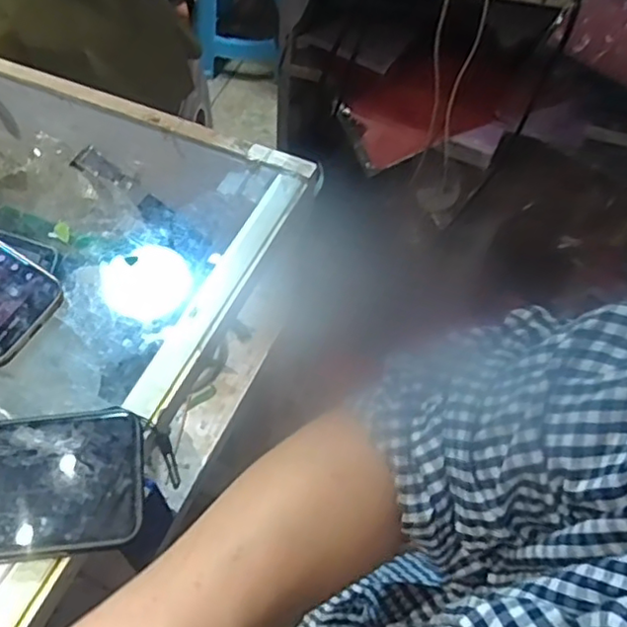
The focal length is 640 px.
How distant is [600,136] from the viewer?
0.85 m

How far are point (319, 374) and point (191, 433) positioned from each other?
0.56m

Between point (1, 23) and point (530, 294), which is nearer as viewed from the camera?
point (1, 23)

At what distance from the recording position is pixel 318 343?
3.536ft

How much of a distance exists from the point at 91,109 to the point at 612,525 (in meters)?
0.48

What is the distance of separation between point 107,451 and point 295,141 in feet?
2.46

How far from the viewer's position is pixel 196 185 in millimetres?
483

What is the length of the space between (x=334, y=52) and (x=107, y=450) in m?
0.70

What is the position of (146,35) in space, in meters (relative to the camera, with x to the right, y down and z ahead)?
(-0.194, -0.321, 0.700)

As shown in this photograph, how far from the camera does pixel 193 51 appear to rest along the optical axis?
84.7cm

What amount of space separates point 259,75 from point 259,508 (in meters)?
1.67

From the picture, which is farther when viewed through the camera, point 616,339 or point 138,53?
point 138,53

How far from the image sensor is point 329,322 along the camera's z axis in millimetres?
1074

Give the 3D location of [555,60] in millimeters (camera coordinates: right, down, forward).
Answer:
(253, -275, 735)

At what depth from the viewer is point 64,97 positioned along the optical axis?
0.53m

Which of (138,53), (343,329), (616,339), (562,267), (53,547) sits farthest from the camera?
(343,329)

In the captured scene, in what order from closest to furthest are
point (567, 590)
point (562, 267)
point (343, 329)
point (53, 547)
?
1. point (567, 590)
2. point (53, 547)
3. point (562, 267)
4. point (343, 329)

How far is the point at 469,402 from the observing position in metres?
0.31

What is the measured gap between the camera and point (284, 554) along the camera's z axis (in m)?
0.28

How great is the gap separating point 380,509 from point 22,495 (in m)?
0.19

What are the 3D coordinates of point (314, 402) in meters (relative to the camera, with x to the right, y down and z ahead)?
(-0.007, 0.150, 1.111)

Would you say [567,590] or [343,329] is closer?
[567,590]

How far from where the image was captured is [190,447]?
535mm
